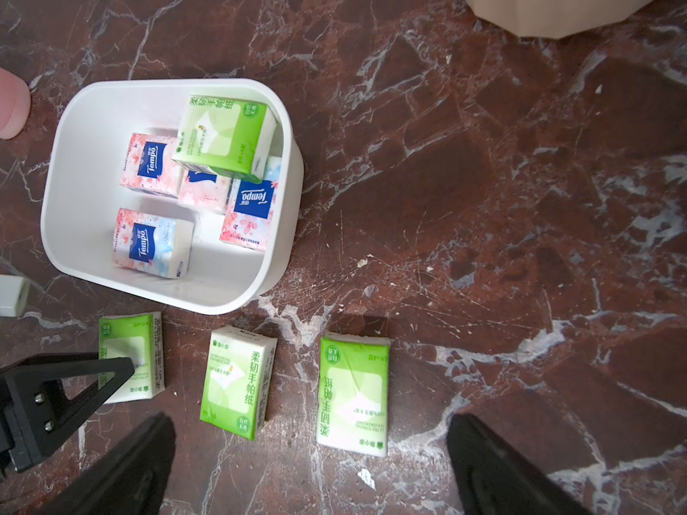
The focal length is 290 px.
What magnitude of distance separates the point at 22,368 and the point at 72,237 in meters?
0.12

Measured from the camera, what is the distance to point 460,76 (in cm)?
24.2

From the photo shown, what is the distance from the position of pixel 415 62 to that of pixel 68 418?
0.39m

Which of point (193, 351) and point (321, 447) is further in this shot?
point (193, 351)

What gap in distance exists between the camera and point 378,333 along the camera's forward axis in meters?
0.24

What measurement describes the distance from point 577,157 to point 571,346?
12.2cm

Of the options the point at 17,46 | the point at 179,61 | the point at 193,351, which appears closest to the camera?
the point at 193,351

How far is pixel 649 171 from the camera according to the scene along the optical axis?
21.5cm

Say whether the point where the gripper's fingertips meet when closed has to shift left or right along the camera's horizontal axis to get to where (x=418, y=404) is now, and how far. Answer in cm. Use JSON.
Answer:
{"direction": "right", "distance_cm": 6.7}

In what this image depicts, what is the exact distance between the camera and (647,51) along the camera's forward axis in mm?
220

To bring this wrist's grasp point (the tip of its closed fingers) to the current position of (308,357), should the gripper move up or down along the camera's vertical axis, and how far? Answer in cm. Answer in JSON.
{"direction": "down", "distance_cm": 3.1}

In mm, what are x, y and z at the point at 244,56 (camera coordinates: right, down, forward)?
(-102, -190, 284)

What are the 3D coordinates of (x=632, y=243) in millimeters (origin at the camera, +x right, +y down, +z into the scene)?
(187, -8, 214)

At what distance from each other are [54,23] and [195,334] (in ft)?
1.47

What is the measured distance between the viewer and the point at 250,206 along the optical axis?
235mm

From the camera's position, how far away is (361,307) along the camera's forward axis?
0.801 ft

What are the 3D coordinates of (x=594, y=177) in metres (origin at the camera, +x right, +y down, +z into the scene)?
(0.169, -0.051, 0.221)

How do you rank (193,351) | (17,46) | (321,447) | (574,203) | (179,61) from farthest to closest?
(17,46) > (179,61) > (193,351) > (321,447) > (574,203)

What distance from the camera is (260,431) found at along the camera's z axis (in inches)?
9.96

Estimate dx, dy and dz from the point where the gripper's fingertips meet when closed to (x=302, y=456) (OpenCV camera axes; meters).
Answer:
(-0.026, 0.109, 0.150)

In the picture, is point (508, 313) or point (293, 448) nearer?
point (508, 313)

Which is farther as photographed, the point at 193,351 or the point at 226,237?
the point at 193,351

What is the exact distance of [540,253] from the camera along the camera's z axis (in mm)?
223

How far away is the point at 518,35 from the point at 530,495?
0.892ft

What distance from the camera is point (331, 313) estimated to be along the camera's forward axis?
249 millimetres

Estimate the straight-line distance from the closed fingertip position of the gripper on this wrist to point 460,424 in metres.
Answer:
0.05

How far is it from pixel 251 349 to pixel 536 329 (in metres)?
0.21
